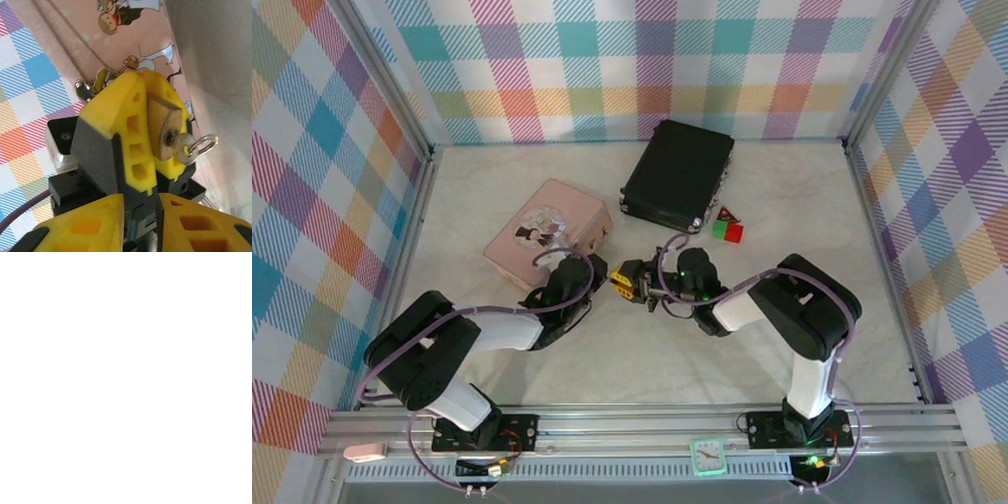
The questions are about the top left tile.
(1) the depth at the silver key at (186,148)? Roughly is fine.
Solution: 11 centimeters.
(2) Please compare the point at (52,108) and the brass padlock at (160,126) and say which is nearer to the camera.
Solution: Going with the brass padlock at (160,126).
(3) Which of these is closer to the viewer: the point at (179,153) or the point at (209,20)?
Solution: It looks like the point at (179,153) is nearer.
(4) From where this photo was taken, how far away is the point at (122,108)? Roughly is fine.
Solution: I'd say 10 centimeters.
